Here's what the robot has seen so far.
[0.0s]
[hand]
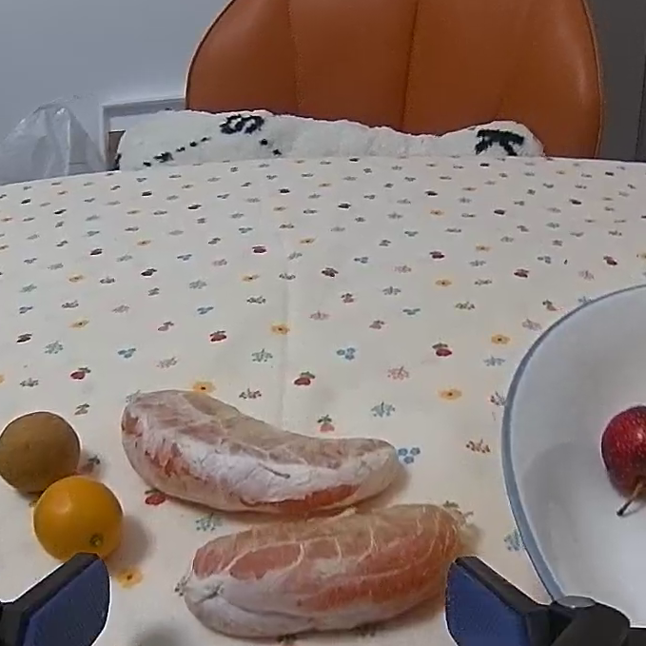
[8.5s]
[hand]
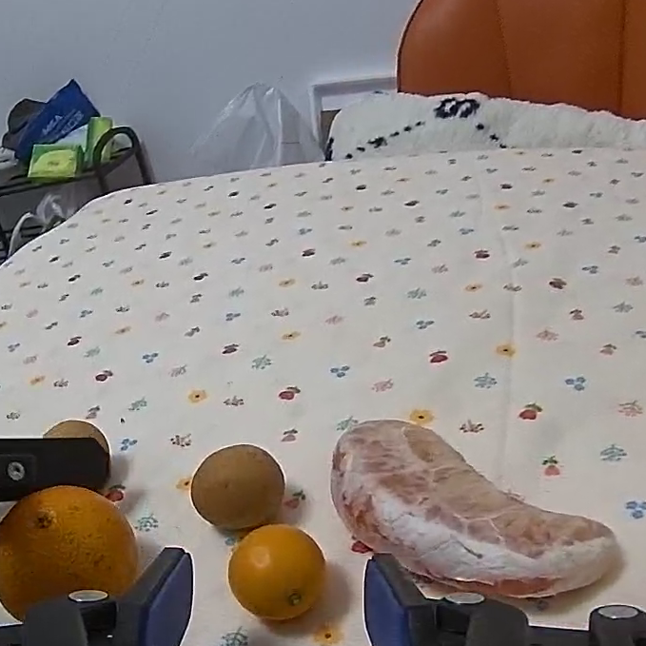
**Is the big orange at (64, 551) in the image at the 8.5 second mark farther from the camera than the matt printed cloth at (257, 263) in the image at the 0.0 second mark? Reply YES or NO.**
NO.

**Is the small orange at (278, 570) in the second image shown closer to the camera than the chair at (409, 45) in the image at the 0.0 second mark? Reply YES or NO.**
YES.

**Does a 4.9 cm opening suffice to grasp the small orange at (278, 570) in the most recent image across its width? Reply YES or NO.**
YES.

